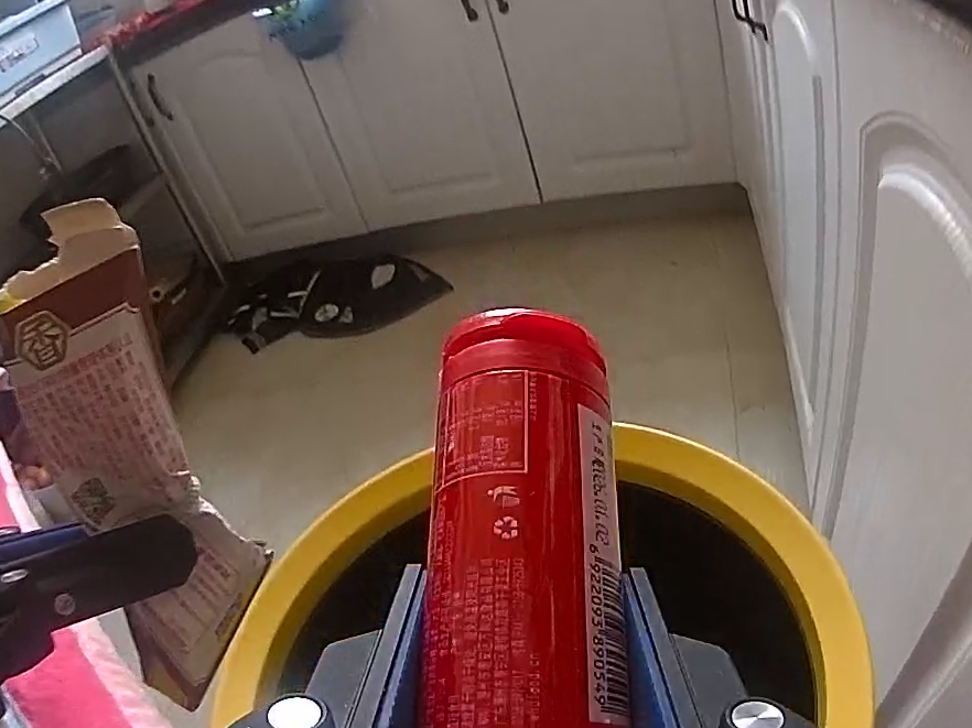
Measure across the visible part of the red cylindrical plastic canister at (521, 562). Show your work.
Actual span ≈ 3.1 cm
Endpoints: (428, 562), (619, 562)
Span in the image = 619 − 428 = 191 px
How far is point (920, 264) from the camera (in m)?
0.284
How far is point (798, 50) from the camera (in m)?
0.499
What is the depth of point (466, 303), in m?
1.379
